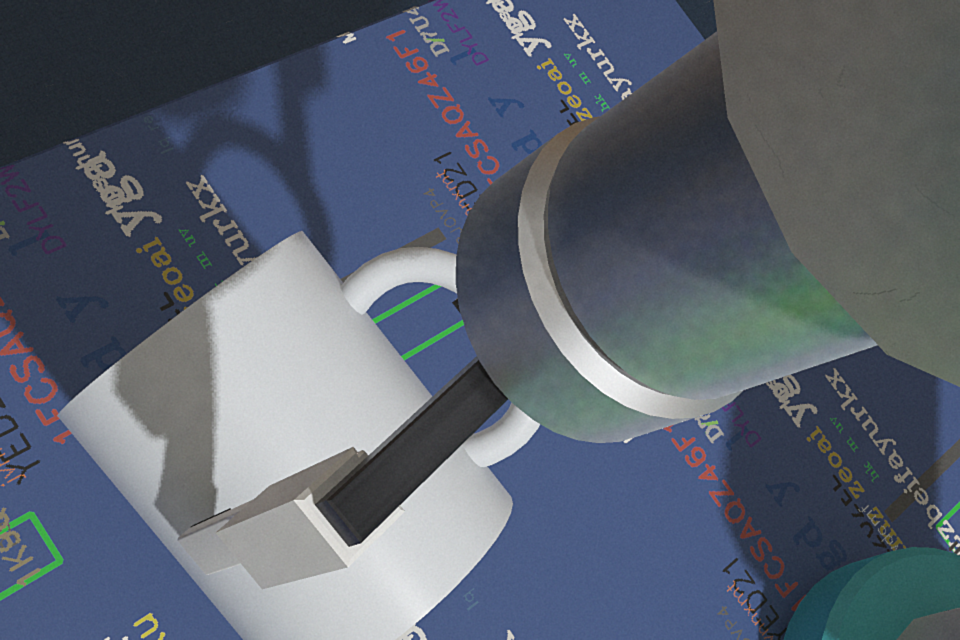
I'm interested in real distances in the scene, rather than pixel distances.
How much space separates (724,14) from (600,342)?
6.3 centimetres

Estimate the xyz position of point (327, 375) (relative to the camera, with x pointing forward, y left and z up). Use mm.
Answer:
(293, 39, -14)

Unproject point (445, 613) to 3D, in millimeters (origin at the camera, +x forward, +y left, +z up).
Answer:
(424, 13, -109)

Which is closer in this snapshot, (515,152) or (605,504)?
(605,504)

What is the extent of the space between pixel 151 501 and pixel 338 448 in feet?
0.170

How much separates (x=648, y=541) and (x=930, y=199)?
1.207ft

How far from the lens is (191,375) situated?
11.07 inches

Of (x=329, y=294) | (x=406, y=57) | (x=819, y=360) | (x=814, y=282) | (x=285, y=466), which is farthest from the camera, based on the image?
(x=406, y=57)

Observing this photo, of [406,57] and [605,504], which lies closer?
[605,504]

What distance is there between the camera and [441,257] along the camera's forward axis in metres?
0.313

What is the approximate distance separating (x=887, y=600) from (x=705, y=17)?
4.957 ft

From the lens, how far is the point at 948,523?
53.2 centimetres

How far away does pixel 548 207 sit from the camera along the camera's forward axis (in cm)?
18.5

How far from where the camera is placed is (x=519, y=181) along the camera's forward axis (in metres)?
0.196

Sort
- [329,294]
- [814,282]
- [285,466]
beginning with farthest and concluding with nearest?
[329,294]
[285,466]
[814,282]

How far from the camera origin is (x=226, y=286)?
0.286 m

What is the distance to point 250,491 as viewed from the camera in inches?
11.21

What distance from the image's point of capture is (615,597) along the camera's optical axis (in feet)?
1.485

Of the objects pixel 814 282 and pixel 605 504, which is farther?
pixel 605 504

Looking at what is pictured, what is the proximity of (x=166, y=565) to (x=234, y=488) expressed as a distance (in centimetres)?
12.5

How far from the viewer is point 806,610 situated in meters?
0.469

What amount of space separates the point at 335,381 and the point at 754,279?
0.525 feet

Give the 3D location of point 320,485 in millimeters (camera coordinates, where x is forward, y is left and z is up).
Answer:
(191, 27, -28)
